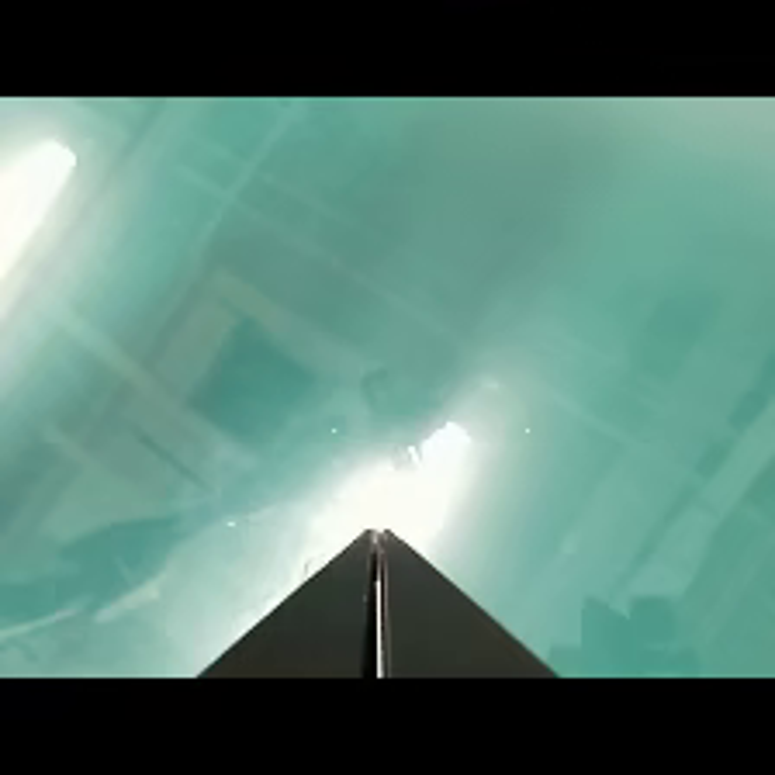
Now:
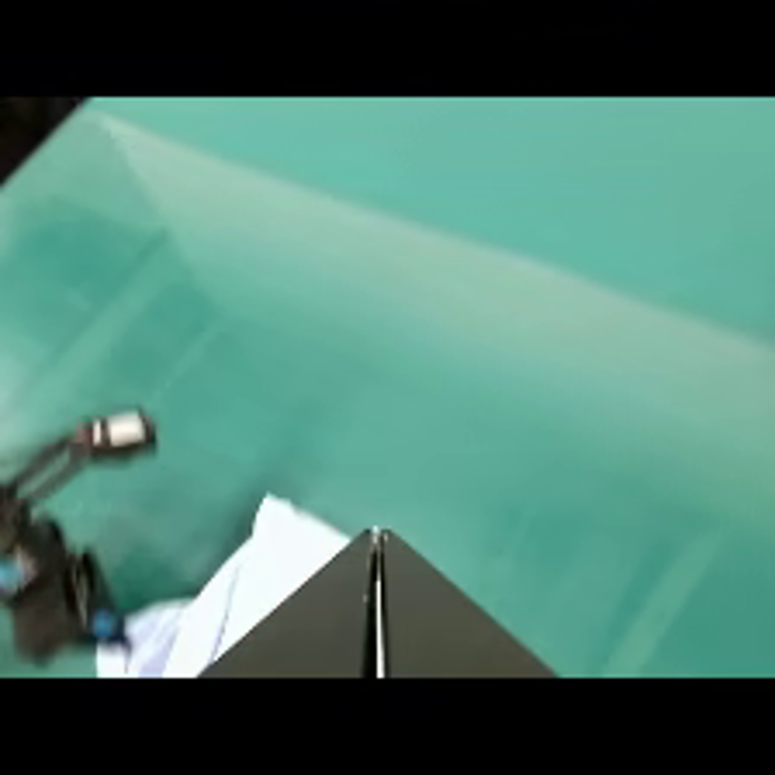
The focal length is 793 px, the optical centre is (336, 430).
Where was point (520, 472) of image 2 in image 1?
[662, 245]
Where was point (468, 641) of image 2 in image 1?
on the gripper
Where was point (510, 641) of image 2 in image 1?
on the gripper
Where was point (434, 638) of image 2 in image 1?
on the gripper
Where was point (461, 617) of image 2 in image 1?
on the gripper
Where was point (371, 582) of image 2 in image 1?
on the gripper
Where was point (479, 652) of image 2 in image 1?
on the gripper
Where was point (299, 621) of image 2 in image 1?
on the gripper
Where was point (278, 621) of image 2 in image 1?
on the gripper
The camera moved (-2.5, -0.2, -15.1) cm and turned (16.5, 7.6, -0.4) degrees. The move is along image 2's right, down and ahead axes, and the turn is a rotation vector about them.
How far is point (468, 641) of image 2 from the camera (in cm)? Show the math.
In image 1: it moves with the camera, so can't triangulate
Depth by eye ≈ 11.2 cm
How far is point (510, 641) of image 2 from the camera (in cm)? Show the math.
In image 1: it moves with the camera, so can't triangulate
Depth by eye ≈ 11.0 cm
